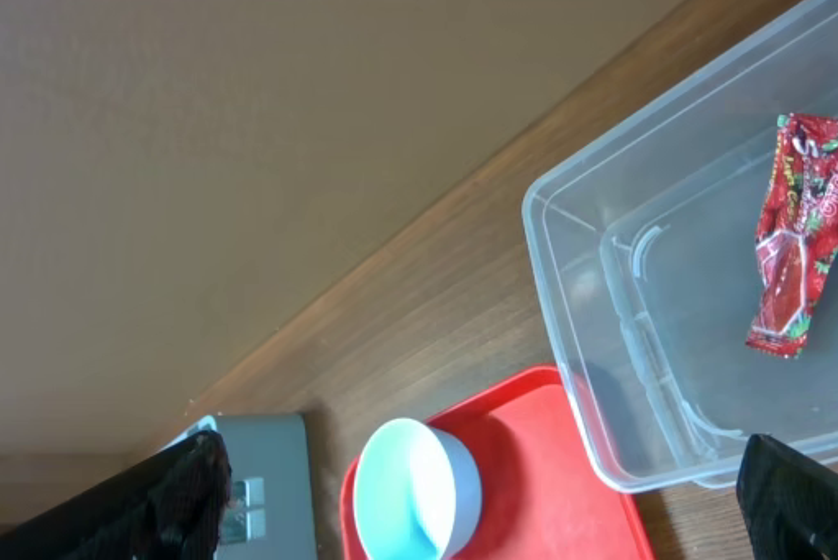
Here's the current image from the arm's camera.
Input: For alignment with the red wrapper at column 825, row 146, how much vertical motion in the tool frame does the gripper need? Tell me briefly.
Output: Just 0.3in up.
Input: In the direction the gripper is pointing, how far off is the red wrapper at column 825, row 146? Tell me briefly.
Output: Looks like 8.9in.
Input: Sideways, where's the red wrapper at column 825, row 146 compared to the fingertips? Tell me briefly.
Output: Roughly 7.5in to the right.
